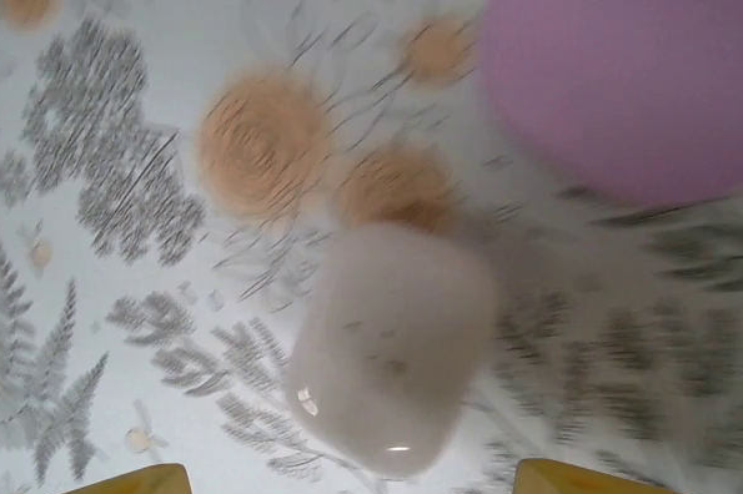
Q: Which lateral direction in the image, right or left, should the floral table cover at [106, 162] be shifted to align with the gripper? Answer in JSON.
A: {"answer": "right"}
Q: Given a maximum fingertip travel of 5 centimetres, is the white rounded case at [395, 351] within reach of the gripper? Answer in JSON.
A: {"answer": true}
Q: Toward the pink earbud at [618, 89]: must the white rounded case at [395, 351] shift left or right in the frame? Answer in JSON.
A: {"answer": "right"}
